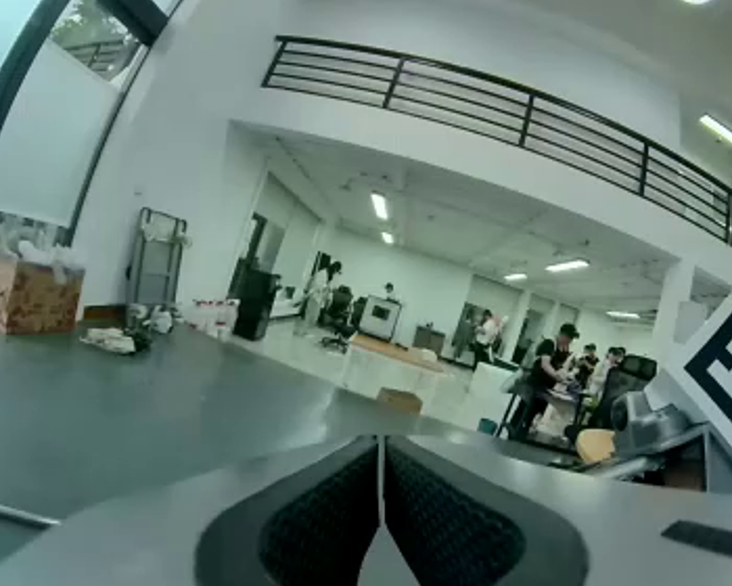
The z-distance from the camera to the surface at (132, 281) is 250.0 cm.
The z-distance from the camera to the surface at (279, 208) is 553.0 cm.
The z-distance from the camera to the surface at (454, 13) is 299.3 cm.
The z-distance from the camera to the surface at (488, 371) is 531.9 cm.
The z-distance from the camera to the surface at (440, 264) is 638.3 cm.
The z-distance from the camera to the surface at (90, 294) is 219.8 cm.
